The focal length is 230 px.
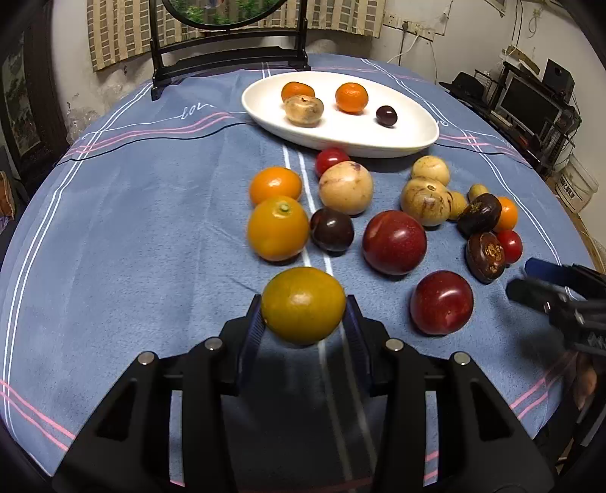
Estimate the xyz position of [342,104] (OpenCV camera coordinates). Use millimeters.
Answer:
(53, -182, 273)

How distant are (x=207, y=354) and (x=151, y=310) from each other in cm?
7.7

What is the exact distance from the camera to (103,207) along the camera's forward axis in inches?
6.52

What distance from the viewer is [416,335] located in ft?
0.396

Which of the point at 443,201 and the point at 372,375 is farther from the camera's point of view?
the point at 443,201

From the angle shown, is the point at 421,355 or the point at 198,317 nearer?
the point at 421,355

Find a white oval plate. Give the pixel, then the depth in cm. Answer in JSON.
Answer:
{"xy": [409, 131], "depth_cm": 26.6}

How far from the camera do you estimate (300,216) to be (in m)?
0.130

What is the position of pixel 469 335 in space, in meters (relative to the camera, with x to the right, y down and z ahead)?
(0.112, 0.064, 0.117)

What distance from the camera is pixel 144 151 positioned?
216 mm

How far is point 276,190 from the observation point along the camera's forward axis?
0.499 feet

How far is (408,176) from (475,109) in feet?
3.933

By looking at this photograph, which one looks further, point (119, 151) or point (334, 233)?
point (119, 151)

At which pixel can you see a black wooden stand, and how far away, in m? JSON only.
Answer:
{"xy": [227, 57], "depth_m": 0.395}

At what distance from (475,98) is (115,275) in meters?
1.553

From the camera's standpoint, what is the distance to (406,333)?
12.2cm

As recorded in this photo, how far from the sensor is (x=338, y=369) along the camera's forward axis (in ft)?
0.360

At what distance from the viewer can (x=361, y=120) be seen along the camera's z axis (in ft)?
0.906

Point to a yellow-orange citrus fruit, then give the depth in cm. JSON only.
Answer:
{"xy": [303, 305], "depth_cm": 9.6}

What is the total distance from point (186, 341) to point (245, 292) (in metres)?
0.047
